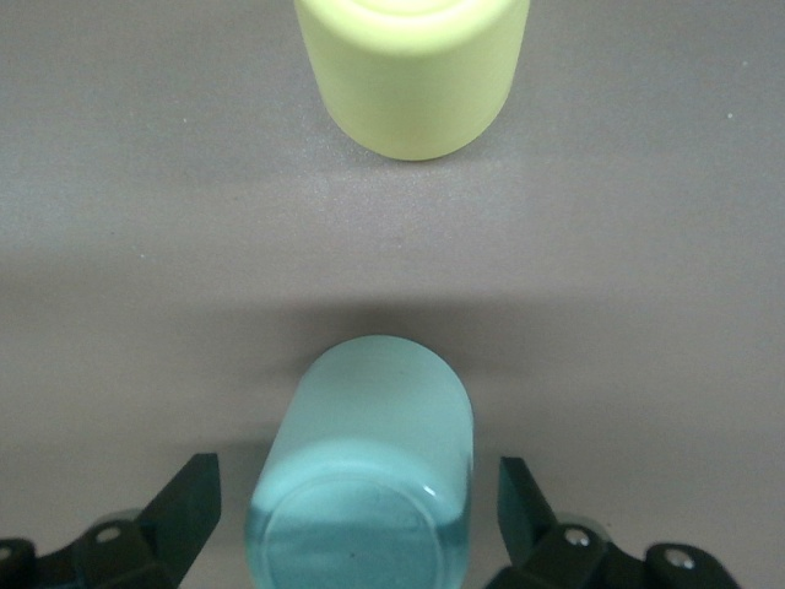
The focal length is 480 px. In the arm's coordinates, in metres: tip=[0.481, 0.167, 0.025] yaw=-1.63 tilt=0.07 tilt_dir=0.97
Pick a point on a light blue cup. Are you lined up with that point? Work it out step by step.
Light blue cup: pixel (361, 500)
Going straight down, the gripper lands at: (364, 469)
Offset right in the picture ≈ 0.005 m
Offset up in the picture ≈ 0.015 m (measured in the arm's xy plane; from this camera angle, the point appears below the landing spot)
Picture right, in the arm's axes = (cos(yaw), sin(yaw)) = (cos(-1.63), sin(-1.63)) = (-0.059, -0.998)
Picture up, in the arm's axes = (-sin(yaw), cos(yaw)) = (0.998, -0.059)
Move = offset right × picture right + offset up × picture up = 0.005 × (-0.059, -0.998) + 0.015 × (0.998, -0.059) = (0.015, -0.006) m
Target = tip + move = (0.481, 0.167) + (0.015, -0.006) = (0.496, 0.161) m
Length of the move = √(0.015² + (-0.006)²) = 0.016 m
Lined up (within 0.02 m)? 0.016 < 0.02, so yes
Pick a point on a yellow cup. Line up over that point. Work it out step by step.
Yellow cup: pixel (415, 74)
Going straight down, the gripper lands at: (364, 469)
Offset right in the picture ≈ 0.018 m
Offset up in the picture ≈ 0.116 m
Picture right, in the arm's axes = (cos(yaw), sin(yaw)) = (cos(-1.63), sin(-1.63)) = (-0.059, -0.998)
Picture up, in the arm's axes = (-sin(yaw), cos(yaw)) = (0.998, -0.059)
Move = offset right × picture right + offset up × picture up = 0.018 × (-0.059, -0.998) + 0.116 × (0.998, -0.059) = (0.115, -0.025) m
Target = tip + move = (0.481, 0.167) + (0.115, -0.025) = (0.596, 0.142) m
Length of the move = √(0.115² + (-0.025)²) = 0.118 m
Lined up before moving (within 0.02 m)? 0.118 ≥ 0.02, so no
